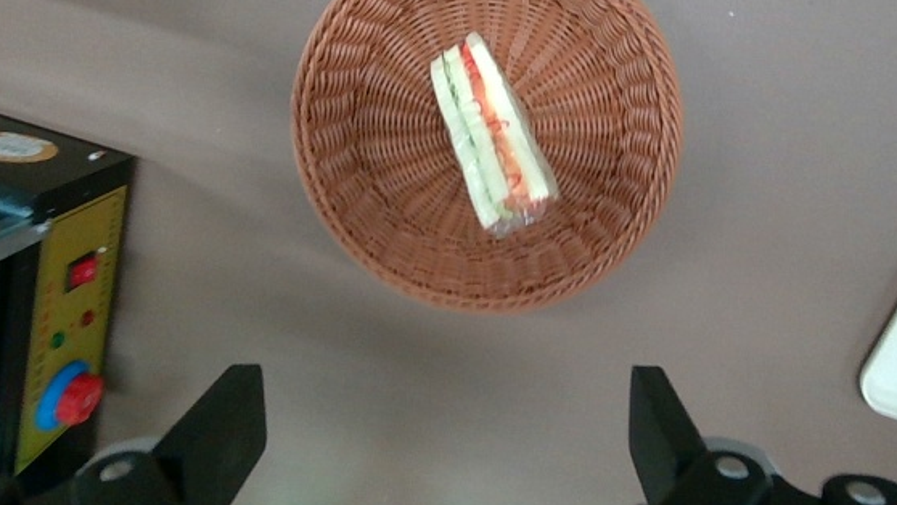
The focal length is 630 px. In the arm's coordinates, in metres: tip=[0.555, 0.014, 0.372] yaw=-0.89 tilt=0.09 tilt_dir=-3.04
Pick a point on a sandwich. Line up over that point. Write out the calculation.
Sandwich: pixel (492, 140)
Where the gripper would land: (497, 160)
Gap right in the picture ≈ -0.003 m
Gap up in the picture ≈ 0.012 m
Picture right, in the arm's axes = (cos(yaw), sin(yaw)) = (cos(-0.89), sin(-0.89)) = (0.629, -0.777)
Picture up, in the arm's axes = (-sin(yaw), cos(yaw)) = (0.777, 0.629)
Move = gap right · picture right + gap up · picture up = -0.003 · (0.629, -0.777) + 0.012 · (0.777, 0.629) = (0.007, 0.010) m
Target = tip + move = (0.555, 0.014) + (0.007, 0.010) = (0.562, 0.024) m
Length of the move = √(0.007² + 0.010²) = 0.012 m
Lined up before the move (within 0.02 m)? 0.012 < 0.02, so yes
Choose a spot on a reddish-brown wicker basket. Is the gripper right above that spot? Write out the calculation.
Reddish-brown wicker basket: pixel (351, 103)
Where the gripper would land: (497, 160)
Gap right in the picture ≈ -0.123 m
Gap up in the picture ≈ 0.028 m
Picture right, in the arm's axes = (cos(yaw), sin(yaw)) = (cos(-0.89), sin(-0.89)) = (0.629, -0.777)
Picture up, in the arm's axes = (-sin(yaw), cos(yaw)) = (0.777, 0.629)
Move = gap right · picture right + gap up · picture up = -0.123 · (0.629, -0.777) + 0.028 · (0.777, 0.629) = (-0.056, 0.113) m
Target = tip + move = (0.555, 0.014) + (-0.056, 0.113) = (0.499, 0.127) m
Length of the move = √((-0.056)² + 0.113²) = 0.126 m
Lined up (within 0.02 m)? 0.126 ≥ 0.02, so no
